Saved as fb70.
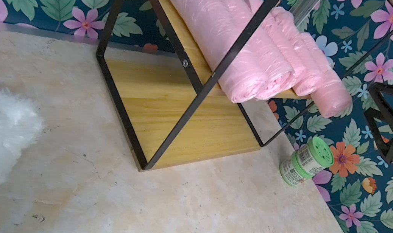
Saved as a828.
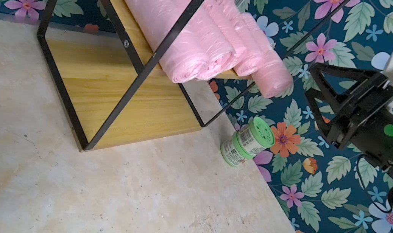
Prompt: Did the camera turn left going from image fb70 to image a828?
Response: no

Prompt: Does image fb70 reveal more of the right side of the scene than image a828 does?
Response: no

